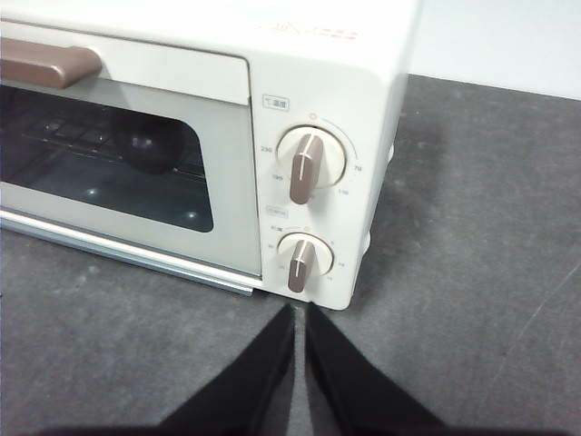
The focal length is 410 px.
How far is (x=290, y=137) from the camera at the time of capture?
0.20 meters

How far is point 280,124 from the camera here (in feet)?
0.66

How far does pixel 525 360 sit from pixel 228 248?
22.8cm

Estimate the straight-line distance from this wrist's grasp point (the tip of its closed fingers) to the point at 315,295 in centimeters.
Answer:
16.5

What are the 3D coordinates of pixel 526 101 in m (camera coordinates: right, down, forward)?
(0.325, -0.164, 0.585)

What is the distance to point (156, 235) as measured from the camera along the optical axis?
0.30 metres

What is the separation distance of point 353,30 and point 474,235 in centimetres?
26.4

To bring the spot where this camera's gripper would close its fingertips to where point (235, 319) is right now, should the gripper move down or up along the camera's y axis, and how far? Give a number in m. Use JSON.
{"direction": "down", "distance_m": 0.049}

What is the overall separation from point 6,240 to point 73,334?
5.12 inches

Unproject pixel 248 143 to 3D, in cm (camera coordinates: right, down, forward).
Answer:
(-2.6, -3.9, 21.6)

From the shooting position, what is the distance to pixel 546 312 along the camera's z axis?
1.072 ft

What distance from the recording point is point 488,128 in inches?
20.80

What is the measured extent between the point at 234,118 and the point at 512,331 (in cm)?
26.1

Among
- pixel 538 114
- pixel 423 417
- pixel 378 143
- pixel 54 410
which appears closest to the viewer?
pixel 423 417

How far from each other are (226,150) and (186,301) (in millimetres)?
152

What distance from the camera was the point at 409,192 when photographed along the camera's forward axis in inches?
17.02

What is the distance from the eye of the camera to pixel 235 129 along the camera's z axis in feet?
0.70

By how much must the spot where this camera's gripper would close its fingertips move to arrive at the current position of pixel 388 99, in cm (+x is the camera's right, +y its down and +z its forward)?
(3.8, -8.0, 5.3)

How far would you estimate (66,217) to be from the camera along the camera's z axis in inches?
12.93

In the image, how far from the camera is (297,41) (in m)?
0.18

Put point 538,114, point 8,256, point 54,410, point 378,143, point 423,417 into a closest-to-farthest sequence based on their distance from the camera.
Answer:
1. point 423,417
2. point 378,143
3. point 54,410
4. point 8,256
5. point 538,114

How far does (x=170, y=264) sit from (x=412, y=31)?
235 millimetres

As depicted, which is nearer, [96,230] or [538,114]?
[96,230]

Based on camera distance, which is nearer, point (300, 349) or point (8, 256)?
point (300, 349)

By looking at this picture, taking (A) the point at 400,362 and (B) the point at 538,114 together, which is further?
(B) the point at 538,114

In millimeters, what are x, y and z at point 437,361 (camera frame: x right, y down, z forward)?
(100, 104, 294)

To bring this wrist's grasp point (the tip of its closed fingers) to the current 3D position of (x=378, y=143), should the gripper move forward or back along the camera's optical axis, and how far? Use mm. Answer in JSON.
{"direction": "forward", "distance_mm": 67}
